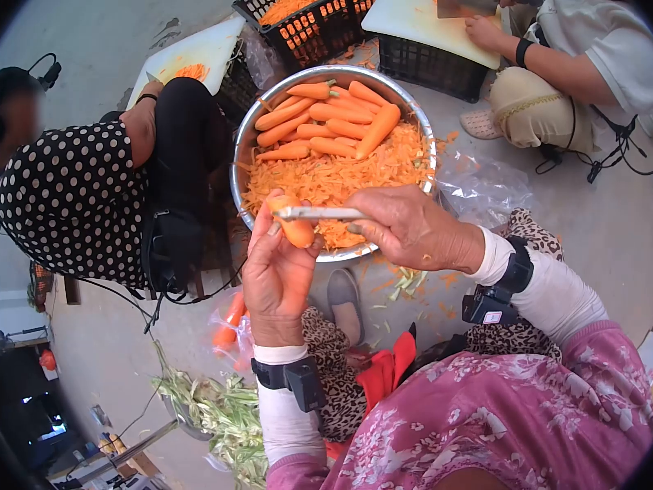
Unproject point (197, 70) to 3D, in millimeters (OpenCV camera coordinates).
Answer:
(-398, -532, 554)

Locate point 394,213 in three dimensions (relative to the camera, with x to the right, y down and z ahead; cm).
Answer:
(5.6, -2.6, 20.1)

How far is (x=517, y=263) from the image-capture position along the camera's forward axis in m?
0.195

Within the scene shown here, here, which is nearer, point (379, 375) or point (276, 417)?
point (276, 417)

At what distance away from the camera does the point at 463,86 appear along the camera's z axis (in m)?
0.598

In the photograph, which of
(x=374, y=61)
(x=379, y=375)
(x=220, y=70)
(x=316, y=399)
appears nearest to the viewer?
(x=316, y=399)

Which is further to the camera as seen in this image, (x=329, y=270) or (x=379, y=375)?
(x=329, y=270)

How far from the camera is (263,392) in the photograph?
266 millimetres

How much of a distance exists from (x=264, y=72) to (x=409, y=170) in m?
0.548

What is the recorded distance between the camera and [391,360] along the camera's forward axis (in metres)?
0.454

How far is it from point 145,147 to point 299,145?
43.9 centimetres

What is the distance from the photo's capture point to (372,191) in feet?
0.715

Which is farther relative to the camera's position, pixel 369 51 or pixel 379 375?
pixel 369 51

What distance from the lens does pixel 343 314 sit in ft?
2.198

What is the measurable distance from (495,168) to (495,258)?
49.7 centimetres

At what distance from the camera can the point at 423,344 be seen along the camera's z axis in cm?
68.8

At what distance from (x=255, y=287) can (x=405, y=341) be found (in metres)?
0.365

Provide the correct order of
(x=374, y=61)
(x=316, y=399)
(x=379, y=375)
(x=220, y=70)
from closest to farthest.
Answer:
(x=316, y=399) → (x=379, y=375) → (x=220, y=70) → (x=374, y=61)

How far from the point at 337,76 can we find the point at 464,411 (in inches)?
31.83

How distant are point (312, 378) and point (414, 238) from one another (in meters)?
0.169

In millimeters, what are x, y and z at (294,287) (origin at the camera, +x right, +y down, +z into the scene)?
(-35, 46, 269)

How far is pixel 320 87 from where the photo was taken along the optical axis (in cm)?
61.4

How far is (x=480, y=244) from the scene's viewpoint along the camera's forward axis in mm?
206
